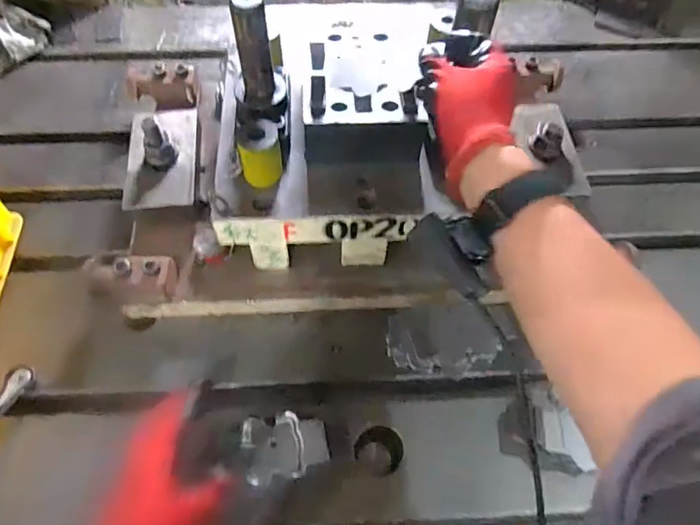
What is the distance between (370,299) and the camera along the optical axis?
58.6 centimetres

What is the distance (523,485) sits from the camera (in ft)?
1.67

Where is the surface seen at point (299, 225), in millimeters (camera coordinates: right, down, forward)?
(-51, -38, 510)

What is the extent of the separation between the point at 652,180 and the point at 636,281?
0.55 metres

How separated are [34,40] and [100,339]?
1.857 feet

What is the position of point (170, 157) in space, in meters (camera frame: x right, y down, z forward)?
(-0.219, -0.128, 0.612)

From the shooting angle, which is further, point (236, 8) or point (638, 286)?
point (236, 8)

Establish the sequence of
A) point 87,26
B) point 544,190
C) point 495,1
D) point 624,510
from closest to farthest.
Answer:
point 624,510
point 495,1
point 544,190
point 87,26

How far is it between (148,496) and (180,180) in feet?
1.16

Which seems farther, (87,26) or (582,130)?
(87,26)

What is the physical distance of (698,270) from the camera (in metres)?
0.63

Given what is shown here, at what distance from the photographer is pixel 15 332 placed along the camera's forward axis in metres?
0.58

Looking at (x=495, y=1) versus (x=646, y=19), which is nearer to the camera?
(x=495, y=1)

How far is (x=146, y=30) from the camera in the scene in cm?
87.2

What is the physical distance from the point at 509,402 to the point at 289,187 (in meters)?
0.32

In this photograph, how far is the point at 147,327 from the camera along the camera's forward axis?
1.927ft

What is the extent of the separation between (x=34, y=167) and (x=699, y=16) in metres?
1.15

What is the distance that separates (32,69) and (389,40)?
0.58 m

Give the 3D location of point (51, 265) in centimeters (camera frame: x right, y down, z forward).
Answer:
(-37.4, 0.4, 62.5)

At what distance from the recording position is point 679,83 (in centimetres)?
87.1

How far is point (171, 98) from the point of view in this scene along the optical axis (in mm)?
714

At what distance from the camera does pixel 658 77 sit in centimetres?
87.4

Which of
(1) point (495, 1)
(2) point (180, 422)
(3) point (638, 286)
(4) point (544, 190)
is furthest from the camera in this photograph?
(4) point (544, 190)
